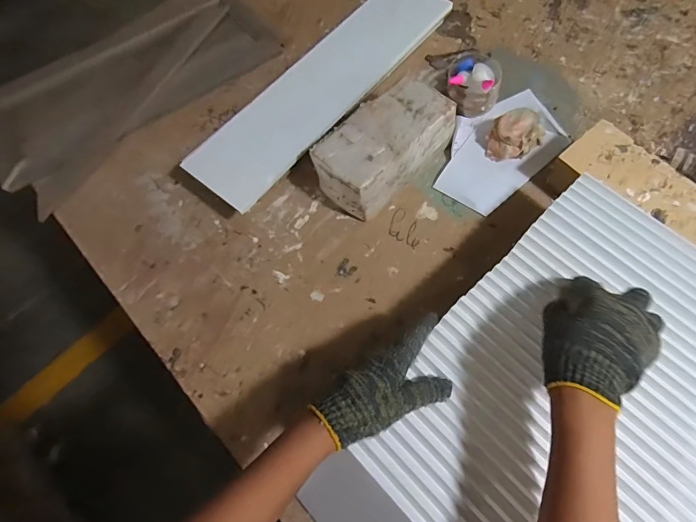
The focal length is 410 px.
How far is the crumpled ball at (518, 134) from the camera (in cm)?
69.4
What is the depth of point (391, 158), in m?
0.62
